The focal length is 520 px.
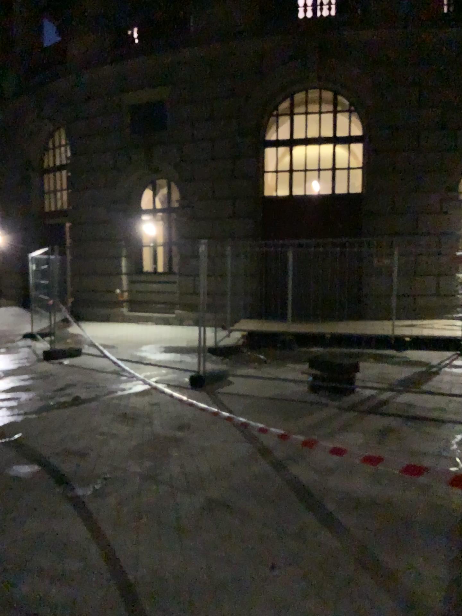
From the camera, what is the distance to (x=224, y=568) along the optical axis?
2576mm

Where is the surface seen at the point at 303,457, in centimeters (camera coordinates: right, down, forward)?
(60, 128, 423)

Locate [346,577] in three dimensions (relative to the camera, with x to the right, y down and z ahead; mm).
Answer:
(569, 1351, 2521)

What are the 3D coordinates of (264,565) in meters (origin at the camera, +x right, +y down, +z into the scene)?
(0.18, 1.34, 2.61)

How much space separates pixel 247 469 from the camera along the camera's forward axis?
3.92 m

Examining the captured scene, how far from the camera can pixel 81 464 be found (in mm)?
3918

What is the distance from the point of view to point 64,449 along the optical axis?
13.9ft

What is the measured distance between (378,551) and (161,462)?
71.7 inches

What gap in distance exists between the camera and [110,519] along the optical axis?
119 inches

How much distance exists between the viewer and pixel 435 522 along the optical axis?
3133mm

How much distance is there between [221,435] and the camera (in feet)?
15.8

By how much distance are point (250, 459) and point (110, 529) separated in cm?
147

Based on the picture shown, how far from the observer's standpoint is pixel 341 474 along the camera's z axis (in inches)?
154

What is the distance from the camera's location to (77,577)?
2461 mm
